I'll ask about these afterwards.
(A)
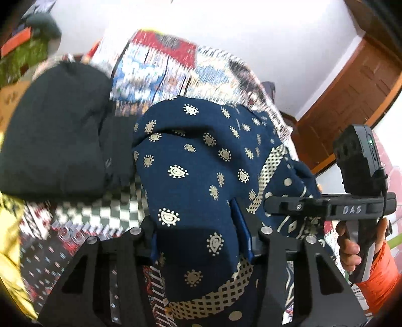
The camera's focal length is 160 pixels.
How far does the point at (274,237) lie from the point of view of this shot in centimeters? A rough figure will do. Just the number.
7
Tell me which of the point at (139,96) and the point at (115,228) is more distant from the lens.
point at (139,96)
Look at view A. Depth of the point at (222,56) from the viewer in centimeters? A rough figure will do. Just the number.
55
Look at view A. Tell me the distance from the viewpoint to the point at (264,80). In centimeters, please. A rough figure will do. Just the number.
137
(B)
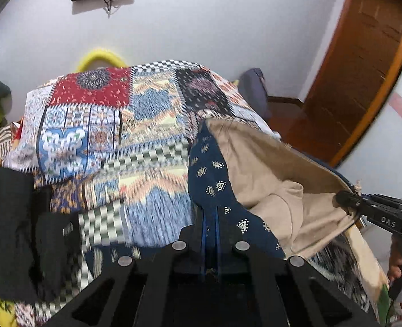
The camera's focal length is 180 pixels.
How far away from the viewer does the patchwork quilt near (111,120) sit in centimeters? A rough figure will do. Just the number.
38
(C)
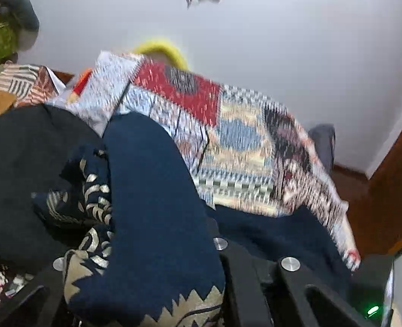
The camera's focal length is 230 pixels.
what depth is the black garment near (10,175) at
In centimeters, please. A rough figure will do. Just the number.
20
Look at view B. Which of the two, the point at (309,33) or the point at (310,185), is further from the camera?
point at (309,33)
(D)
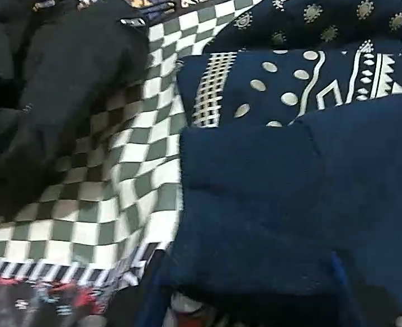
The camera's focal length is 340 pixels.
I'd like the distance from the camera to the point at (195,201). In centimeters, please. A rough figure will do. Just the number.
14
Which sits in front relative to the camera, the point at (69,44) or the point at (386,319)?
point at (386,319)
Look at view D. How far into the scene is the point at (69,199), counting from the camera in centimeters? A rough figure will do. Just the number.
21
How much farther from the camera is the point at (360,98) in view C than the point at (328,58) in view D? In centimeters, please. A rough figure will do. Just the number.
122
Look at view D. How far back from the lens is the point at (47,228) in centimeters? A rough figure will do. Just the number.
19
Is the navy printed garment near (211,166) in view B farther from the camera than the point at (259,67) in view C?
no
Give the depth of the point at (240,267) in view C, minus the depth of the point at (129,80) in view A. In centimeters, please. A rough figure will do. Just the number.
-23
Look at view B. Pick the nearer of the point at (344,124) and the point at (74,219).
point at (74,219)
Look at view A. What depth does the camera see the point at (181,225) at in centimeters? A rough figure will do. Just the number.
8
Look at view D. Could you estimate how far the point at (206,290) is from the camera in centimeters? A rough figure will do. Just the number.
12
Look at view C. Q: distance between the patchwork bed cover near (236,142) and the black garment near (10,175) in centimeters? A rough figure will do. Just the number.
47
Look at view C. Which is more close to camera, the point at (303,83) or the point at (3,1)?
point at (3,1)
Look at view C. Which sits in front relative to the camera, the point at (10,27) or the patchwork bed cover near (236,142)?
patchwork bed cover near (236,142)
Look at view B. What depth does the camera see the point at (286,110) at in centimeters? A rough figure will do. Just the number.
168
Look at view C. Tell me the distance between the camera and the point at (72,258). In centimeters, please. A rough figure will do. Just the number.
6
